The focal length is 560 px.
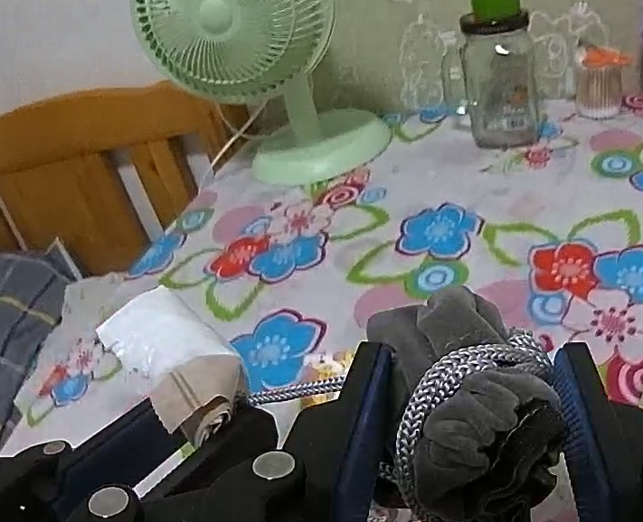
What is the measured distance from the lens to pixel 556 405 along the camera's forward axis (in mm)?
95

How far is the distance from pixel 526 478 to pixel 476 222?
38.9cm

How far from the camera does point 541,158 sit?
1.714 ft

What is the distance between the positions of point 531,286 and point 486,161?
211mm

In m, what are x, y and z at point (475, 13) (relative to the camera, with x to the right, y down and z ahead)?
(0.145, -0.249, 0.504)

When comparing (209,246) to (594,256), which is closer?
(594,256)

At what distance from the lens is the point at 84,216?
1020mm

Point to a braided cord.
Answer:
(426, 396)

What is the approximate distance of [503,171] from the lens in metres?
0.524

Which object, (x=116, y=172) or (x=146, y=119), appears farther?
(x=116, y=172)

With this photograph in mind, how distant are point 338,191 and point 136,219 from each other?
1.835ft

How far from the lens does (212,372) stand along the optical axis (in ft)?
0.505

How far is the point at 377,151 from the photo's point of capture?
2.079 ft

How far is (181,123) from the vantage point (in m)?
0.812

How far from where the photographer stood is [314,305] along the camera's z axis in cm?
44.1

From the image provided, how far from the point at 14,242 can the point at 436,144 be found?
1.054 metres

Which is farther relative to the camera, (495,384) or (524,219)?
(524,219)

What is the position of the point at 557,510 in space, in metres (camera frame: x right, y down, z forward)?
(0.110, 0.129, 0.242)
